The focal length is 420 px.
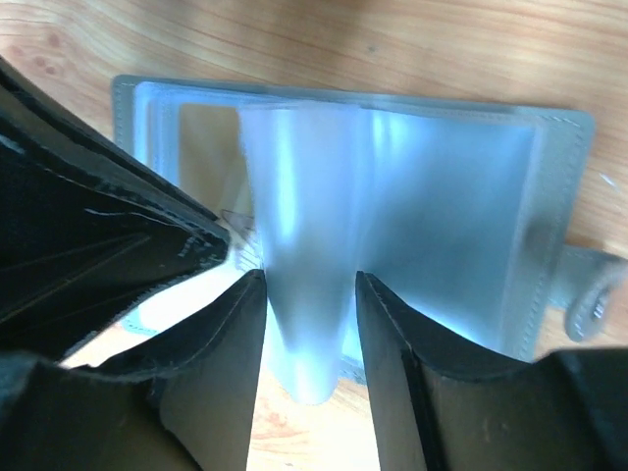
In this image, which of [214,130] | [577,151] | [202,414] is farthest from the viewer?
[214,130]

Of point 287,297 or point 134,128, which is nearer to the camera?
point 287,297

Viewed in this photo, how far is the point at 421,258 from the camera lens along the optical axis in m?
0.14

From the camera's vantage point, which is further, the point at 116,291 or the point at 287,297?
the point at 287,297

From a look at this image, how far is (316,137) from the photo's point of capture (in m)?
0.12

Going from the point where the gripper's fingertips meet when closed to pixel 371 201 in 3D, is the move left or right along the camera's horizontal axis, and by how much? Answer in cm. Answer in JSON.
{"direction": "right", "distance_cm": 2.4}

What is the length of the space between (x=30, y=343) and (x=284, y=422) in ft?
0.35

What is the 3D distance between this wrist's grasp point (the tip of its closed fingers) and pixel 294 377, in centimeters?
3.4

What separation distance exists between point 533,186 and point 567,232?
0.062 ft

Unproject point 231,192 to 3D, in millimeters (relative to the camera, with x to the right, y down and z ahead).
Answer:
(-31, -16, 158)

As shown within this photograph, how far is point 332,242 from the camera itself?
0.443 ft

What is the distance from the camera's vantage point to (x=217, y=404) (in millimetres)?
86

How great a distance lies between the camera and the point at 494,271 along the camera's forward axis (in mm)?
137

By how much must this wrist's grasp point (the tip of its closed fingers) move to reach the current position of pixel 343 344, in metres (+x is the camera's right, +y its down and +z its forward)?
(0.016, 0.024, 0.008)

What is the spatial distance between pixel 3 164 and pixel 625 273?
0.546 feet

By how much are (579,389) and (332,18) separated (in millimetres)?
132

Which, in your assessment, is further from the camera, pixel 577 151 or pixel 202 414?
pixel 577 151

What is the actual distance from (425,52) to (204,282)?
0.12 m

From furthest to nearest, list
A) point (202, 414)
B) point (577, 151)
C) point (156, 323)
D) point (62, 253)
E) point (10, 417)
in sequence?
point (156, 323)
point (577, 151)
point (62, 253)
point (202, 414)
point (10, 417)

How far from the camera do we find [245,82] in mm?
148

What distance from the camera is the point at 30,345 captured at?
100 millimetres

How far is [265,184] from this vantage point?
0.13 m

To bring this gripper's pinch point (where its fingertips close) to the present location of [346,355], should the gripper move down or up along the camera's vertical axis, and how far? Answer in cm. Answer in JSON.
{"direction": "down", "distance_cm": 2.9}

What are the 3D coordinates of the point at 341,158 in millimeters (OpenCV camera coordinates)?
(9, -23, 128)

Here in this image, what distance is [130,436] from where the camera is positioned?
5.5 cm

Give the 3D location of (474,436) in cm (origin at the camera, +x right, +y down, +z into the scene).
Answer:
(2.0, 2.5, 5.3)
